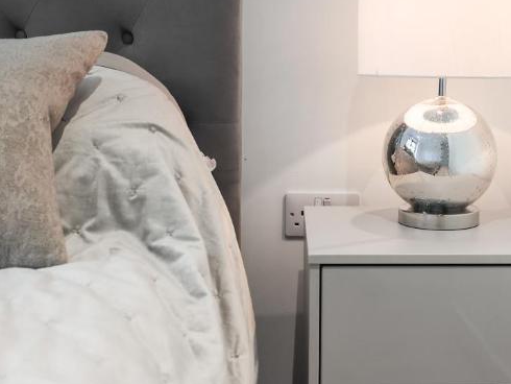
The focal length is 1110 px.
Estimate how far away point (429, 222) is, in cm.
191.1
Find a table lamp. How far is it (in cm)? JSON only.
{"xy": [443, 46], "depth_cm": 182.8}
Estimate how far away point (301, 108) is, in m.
2.14
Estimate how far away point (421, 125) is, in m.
1.91
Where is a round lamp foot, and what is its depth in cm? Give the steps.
Pixel: (439, 219)
Edges: (399, 218), (479, 220)
Size in the image = √((479 − 399)² + (220 − 218)²) = 80 px
Actual size ≈ 13.8 cm
Distance from the camera = focal length × actual size / size in the image = 1110 × 13.8 / 80 = 191.5 cm
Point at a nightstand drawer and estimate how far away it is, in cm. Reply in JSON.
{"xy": [455, 330], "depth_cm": 176.5}
